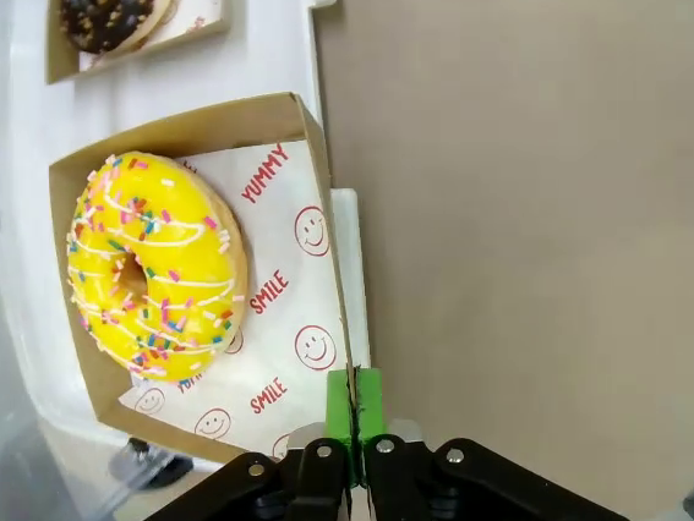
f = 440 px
Operator: How far apart, point to point, are pixel (282, 312) and the cardboard tray at (288, 129) in centimetres?
Robot: 7.3 cm
Operator: Judging from the image, how far is pixel (442, 70) from pixel (369, 173) in centimetres?
Robot: I get 7.0 cm.
Operator: camera to pixel (282, 312) longer than camera to pixel (310, 82)?
Robot: no
Operator: Tell me how far it is between pixel (627, 40) and pixel (442, 356). Report lengths in centimetres.
Robot: Straight line: 21.7 cm.
Operator: From the camera, how far is pixel (627, 40) in centimetres?
Robot: I'd estimate 19.5 cm.
Operator: Would you say pixel (369, 173) is behind the cardboard tray at (288, 129), depth-wise, from the camera's view?
Robot: yes
Operator: Estimate the distance from the camera to pixel (442, 356). Report lengths in centimetres.
Robot: Looks like 25.3 cm.
Operator: distance camera pixel (442, 70)
Report lengths in centimetres.
Robot: Looks like 22.0 cm.
